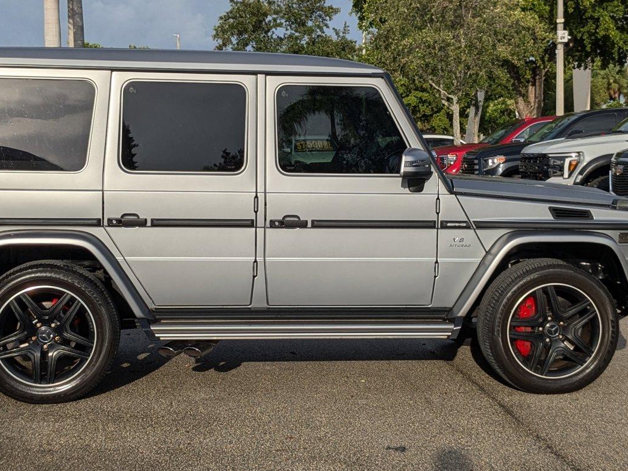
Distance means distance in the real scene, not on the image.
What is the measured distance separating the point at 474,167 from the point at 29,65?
12.9 m

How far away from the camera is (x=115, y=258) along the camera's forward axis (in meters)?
5.06

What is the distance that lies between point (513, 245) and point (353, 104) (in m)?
1.27

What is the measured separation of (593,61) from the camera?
39443mm

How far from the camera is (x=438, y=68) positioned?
27.8 meters

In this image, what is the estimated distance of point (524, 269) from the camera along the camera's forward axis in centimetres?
530

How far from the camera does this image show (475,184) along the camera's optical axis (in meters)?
5.57

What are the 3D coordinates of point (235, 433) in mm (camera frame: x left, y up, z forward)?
(416, -1049, 4724)

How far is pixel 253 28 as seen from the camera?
49.9 meters

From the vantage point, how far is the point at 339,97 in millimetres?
5222

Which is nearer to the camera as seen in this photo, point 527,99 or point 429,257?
point 429,257

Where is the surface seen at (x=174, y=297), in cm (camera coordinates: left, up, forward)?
(82, -36, 518)

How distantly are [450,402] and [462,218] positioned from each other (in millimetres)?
1092

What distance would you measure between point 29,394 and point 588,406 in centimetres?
324

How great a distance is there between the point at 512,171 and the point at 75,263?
12.6m

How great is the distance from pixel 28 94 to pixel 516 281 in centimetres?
304

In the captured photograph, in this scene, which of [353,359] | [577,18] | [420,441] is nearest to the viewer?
[420,441]

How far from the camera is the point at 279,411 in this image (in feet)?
16.8

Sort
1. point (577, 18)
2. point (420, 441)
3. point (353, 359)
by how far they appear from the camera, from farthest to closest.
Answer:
1. point (577, 18)
2. point (353, 359)
3. point (420, 441)

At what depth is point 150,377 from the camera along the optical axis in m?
5.82

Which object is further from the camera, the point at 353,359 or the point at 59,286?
the point at 353,359

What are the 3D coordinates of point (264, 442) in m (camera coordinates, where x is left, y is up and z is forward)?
(0.26, -1.06, 4.58)

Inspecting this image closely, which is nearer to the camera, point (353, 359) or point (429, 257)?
point (429, 257)
